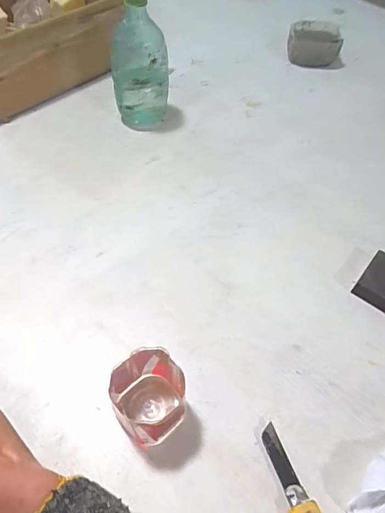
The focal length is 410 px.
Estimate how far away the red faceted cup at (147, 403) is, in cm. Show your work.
Edges: (146, 348), (146, 448)
True size ≈ 10.0 cm
Apparent size = 448 - 348 = 100 px
Distance from the camera = focal length · true size / apparent size = 410 · 10.0 / 100 = 41.0 cm
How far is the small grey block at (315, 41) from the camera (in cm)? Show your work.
Edges: (286, 44), (342, 44)
True size ≈ 11.5 cm
Apparent size = 342 - 286 = 56 px
Distance from the camera = focal length · true size / apparent size = 410 · 11.5 / 56 = 84.2 cm
